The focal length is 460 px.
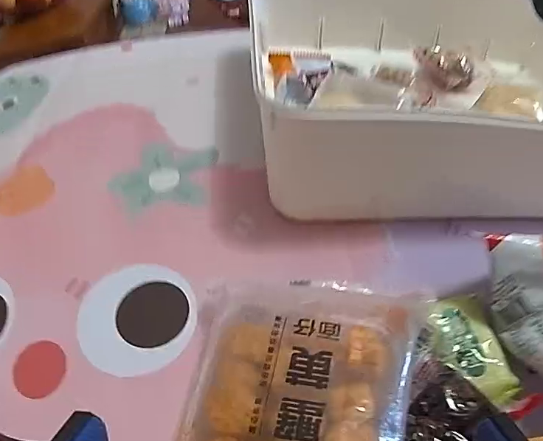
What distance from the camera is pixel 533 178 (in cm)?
24.2

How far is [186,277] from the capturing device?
247 millimetres

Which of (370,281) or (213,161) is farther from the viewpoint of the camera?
(213,161)

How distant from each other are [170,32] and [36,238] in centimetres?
103.4

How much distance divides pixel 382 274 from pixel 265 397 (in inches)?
4.61

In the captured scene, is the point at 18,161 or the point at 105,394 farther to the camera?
the point at 18,161

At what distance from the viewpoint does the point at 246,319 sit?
185 millimetres

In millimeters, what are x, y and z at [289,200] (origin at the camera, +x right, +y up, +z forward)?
(10, 11, 257)

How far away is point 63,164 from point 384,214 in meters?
0.232

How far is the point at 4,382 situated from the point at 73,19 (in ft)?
3.487

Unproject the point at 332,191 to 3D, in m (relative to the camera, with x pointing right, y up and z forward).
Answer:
(0.033, 0.016, 0.248)

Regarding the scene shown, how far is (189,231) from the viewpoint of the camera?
0.269 m

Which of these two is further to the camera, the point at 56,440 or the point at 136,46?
the point at 136,46

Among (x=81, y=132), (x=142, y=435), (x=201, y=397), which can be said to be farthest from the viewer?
(x=81, y=132)

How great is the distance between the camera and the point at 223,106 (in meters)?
0.359

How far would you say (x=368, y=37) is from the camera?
0.416 metres

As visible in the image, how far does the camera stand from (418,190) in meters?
0.250

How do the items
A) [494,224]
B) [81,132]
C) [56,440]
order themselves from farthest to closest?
[81,132] > [494,224] > [56,440]

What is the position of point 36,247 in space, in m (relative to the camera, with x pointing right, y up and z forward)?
(-0.150, -0.013, 0.263)

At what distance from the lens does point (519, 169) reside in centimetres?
23.7

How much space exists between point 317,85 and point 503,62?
0.264 m

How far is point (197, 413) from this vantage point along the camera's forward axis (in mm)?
160

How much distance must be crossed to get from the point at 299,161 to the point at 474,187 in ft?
0.349
